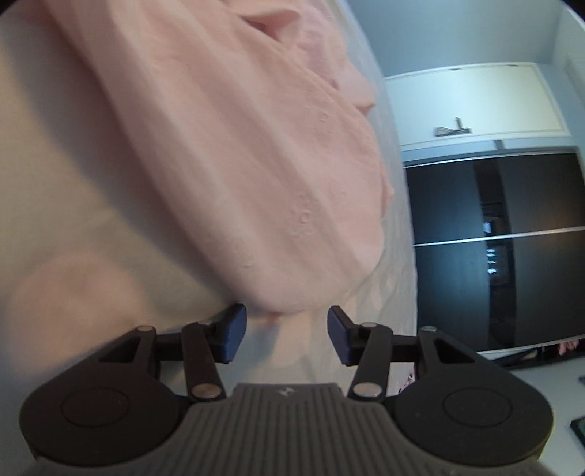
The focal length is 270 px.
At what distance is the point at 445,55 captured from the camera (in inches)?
71.81

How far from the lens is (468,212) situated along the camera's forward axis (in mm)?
1834

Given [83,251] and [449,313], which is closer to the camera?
[83,251]

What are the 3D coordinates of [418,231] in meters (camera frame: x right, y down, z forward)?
(1.049, -0.119, 2.047)

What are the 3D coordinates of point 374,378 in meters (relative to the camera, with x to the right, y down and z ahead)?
(0.021, 0.033, 0.060)

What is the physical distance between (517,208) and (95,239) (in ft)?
8.05

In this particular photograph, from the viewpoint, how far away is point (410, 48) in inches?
72.31

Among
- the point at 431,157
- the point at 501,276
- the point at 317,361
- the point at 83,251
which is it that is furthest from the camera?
the point at 431,157

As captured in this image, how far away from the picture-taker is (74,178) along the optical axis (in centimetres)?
6.3

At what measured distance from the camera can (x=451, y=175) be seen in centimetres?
192.5

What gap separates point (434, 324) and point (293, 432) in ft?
7.36

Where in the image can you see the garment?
(256, 164)

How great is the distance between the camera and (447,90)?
190.2cm

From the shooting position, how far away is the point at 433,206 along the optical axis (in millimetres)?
1998

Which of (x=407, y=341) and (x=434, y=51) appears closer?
(x=407, y=341)

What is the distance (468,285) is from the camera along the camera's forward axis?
5.866 feet

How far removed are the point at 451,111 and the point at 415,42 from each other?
0.71 m

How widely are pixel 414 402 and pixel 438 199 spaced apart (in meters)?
2.31
